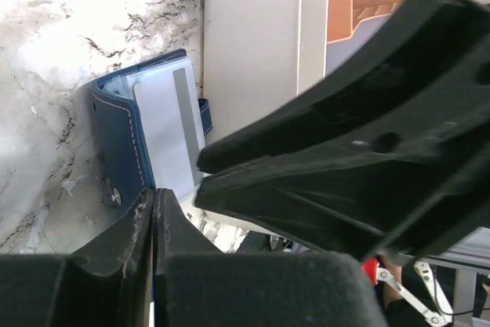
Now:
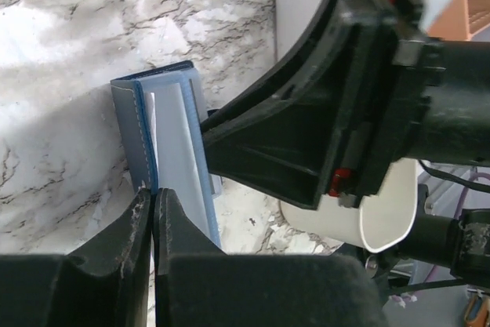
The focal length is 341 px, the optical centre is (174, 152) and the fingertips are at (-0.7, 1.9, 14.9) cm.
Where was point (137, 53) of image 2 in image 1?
[73, 24]
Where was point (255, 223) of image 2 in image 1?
[191, 216]
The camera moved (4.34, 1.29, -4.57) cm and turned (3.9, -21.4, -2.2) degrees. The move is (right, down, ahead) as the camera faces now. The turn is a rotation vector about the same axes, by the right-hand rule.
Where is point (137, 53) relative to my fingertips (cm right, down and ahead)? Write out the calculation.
In image 1: (73, 24)
Lens distortion: small
Without the rotation = (73, 24) rotated by (-3.9, 21.4, 2.2) degrees = (208, 53)
Parallax in x = 208 − 137 = 71 px
Pixels from centre = 208 − 174 = 34 px
Depth = (focal length × move right − pixels from centre × move ahead) / parallax = (341 × 4.34 − 34 × (-4.57)) / 71 = (1479.94 − (-155.38)) / 71 = 1635.32 / 71 = 23.0 cm
Right of the camera = (x − centre x) × depth / focal length = (137 − 174) × 23.0 / 341 = -2.5 cm
Down from the camera = (y − centre y) × depth / focal length = (53 − 152) × 23.0 / 341 = -6.7 cm
Offset = (right, down, depth) − fingertips = (-2.5, -6.7, 23.0) − (-0.7, 1.9, 14.9) = (-1.8, -8.6, 8.1) cm
If I closed now, would that point be between the fingertips? no
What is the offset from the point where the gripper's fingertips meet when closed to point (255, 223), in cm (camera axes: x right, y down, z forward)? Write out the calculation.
In image 1: (191, 216)
Lens distortion: small
Without the rotation = (191, 216) rotated by (-3.9, 21.4, 2.2) degrees = (326, 251)
Parallax in x = 326 − 255 = 71 px
Pixels from centre = 326 − 174 = 152 px
Depth = (focal length × move right − pixels from centre × move ahead) / parallax = (341 × 4.34 − 152 × (-4.57)) / 71 = (1479.94 − (-694.64)) / 71 = 2174.58 / 71 = 30.6 cm
Right of the camera = (x − centre x) × depth / focal length = (255 − 174) × 30.6 / 341 = 7.3 cm
Down from the camera = (y − centre y) × depth / focal length = (223 − 152) × 30.6 / 341 = 6.4 cm
Offset = (right, down, depth) − fingertips = (7.3, 6.4, 30.6) − (-0.7, 1.9, 14.9) = (8.0, 4.5, 15.7) cm
If I closed now, would that point be between the fingertips? no
